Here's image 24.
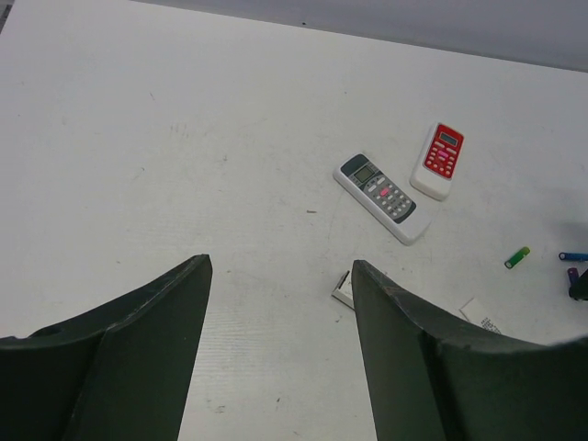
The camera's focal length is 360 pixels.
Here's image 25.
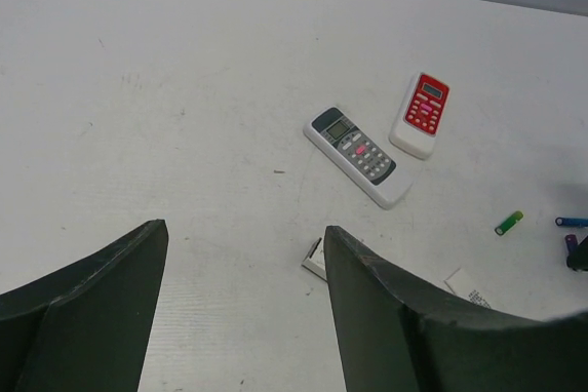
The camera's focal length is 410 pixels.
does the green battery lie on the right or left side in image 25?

right

